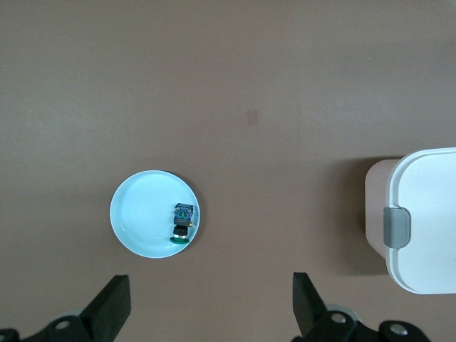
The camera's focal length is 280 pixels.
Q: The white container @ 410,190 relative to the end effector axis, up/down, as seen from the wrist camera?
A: Moving 1.4 centimetres up aligns it.
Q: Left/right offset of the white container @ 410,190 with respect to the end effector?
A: Something like 28.8 centimetres to the right.
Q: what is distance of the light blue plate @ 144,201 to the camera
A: Close to 57.7 centimetres.
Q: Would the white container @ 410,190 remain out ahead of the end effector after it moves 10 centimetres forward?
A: yes
